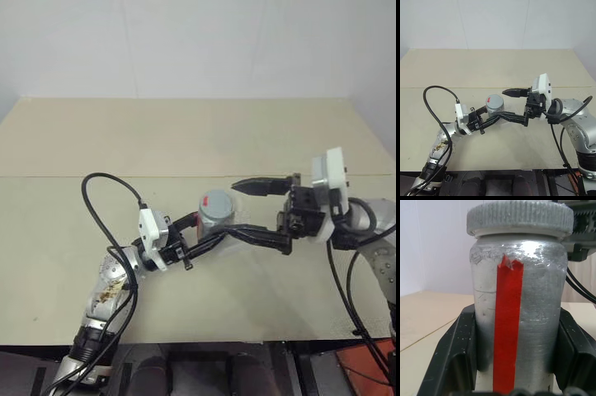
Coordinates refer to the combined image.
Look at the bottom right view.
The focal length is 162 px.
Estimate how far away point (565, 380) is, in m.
0.06
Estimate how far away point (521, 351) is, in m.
0.06
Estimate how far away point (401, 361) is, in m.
0.28
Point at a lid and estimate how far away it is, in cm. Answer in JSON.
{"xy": [520, 218], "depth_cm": 5.5}
